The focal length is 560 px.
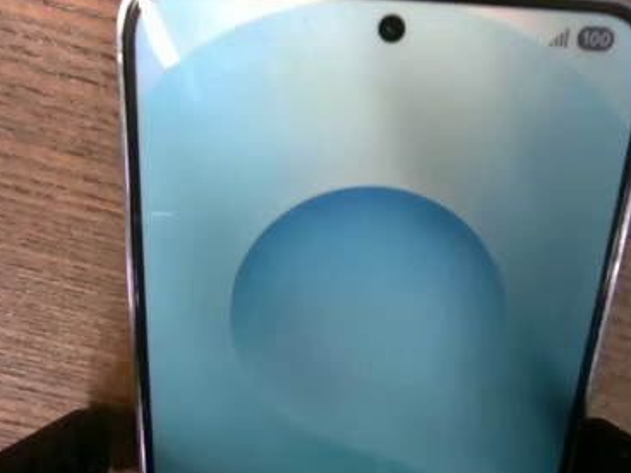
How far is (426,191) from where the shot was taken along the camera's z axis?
7.5 centimetres

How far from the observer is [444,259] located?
77mm

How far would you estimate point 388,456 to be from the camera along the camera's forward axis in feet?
0.28

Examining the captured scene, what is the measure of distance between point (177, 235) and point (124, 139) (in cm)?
1.5

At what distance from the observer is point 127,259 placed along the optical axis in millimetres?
89

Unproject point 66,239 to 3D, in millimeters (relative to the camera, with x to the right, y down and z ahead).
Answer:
(-39, 0, 89)

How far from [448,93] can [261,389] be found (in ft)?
0.16

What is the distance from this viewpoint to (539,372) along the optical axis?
82 mm

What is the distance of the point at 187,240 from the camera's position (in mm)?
78

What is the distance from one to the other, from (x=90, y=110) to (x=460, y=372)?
67mm

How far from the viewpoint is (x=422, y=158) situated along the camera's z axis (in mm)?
74

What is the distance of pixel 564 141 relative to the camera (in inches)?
2.85

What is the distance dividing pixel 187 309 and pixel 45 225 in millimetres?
28

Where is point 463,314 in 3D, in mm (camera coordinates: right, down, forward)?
(21, 11, 79)

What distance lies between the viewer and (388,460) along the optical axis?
0.281ft

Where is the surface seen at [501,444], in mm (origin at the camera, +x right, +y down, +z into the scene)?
(29, 33, 85)

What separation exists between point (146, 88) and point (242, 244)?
2.4 cm
